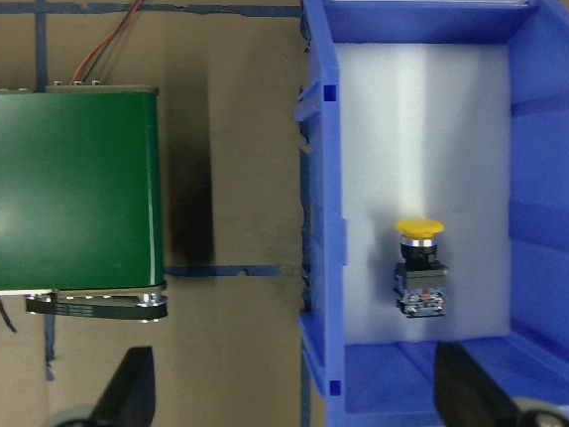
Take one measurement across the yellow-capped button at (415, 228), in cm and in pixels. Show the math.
Real size ~ 3.8 cm
Edge pixels: (396, 228), (443, 228)
Size in the image = 443 - 396 = 47 px
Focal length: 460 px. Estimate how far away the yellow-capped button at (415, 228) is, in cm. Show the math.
Depth = focal length * real size / size in the image = 460 * 3.8 / 47 = 37.2 cm
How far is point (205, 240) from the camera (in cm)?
42.4
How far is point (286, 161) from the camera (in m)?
0.424
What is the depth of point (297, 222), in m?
0.427
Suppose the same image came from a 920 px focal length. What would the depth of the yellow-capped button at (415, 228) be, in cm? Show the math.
Depth = focal length * real size / size in the image = 920 * 3.8 / 47 = 74.4 cm
